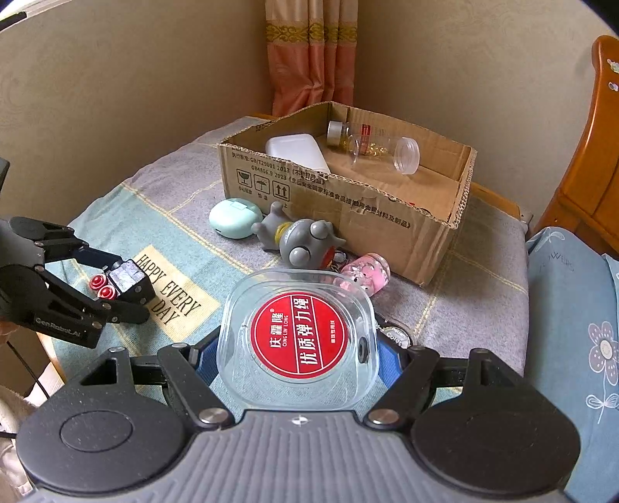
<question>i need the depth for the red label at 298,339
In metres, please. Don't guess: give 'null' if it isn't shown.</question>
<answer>0.114 m.</answer>
